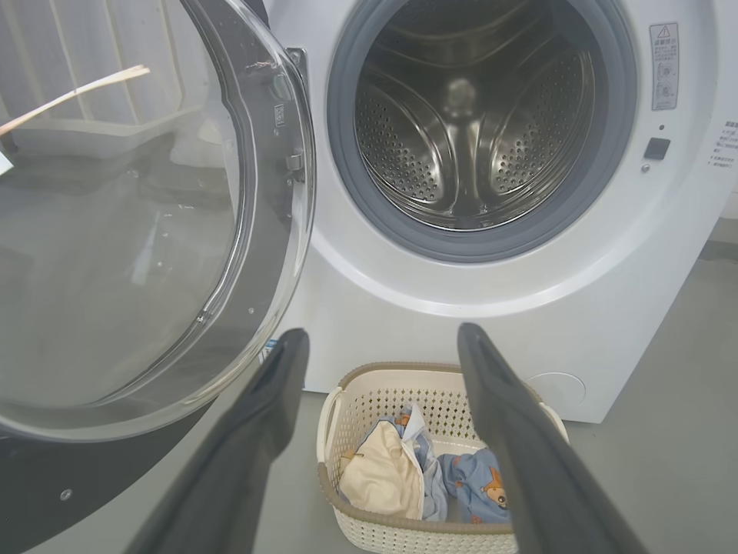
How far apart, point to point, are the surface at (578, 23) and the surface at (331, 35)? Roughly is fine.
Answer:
234 mm
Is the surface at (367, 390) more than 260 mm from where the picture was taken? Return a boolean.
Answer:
true
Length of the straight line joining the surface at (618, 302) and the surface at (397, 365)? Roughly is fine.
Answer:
304 mm
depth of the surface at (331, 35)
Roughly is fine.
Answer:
364 mm
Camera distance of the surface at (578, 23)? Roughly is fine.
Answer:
339 mm
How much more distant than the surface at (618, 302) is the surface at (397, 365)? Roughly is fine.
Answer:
87 mm
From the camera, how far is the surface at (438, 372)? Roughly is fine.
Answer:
549 mm
